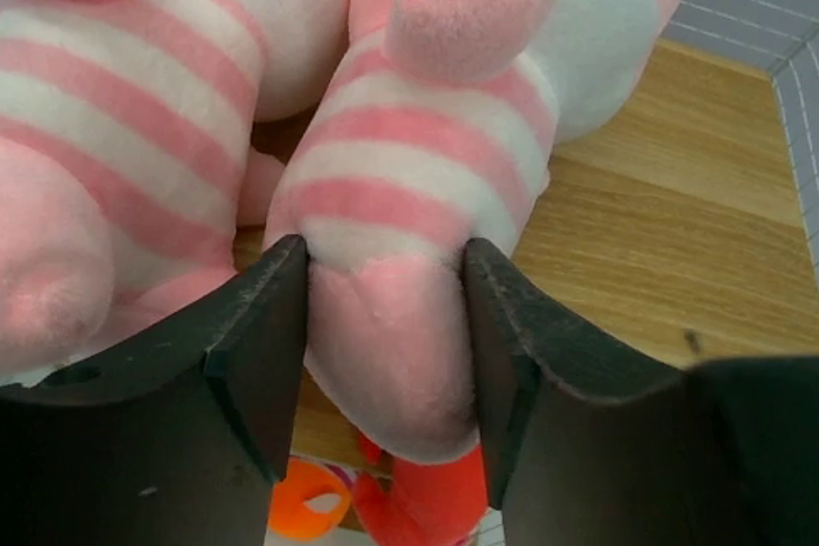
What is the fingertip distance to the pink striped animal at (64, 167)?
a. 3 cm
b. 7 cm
b. 7 cm
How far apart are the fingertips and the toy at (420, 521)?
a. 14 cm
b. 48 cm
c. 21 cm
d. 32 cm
c. 21 cm
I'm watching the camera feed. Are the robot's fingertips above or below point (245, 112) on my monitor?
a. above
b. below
b. below
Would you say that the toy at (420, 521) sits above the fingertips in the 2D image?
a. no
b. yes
a. no
